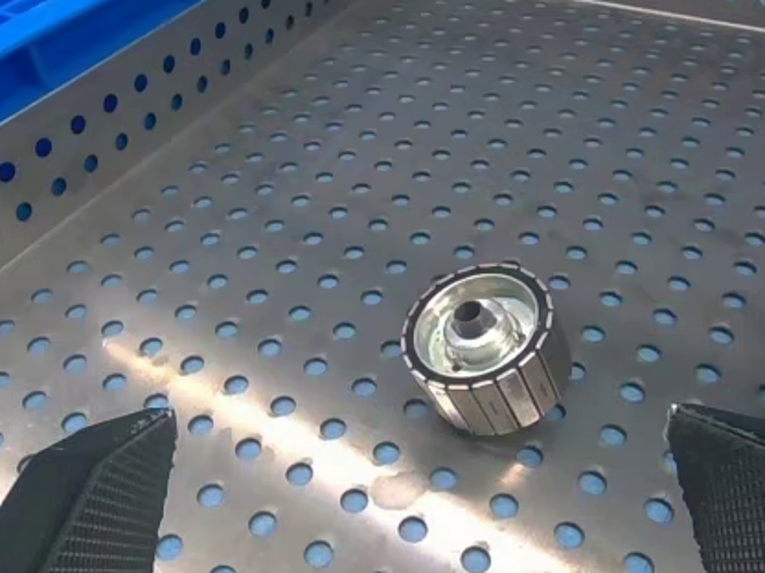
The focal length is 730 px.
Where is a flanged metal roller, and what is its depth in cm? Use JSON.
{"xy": [484, 348], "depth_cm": 18.0}
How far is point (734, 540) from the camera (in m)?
0.085
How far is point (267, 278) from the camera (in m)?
0.250
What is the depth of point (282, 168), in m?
0.295
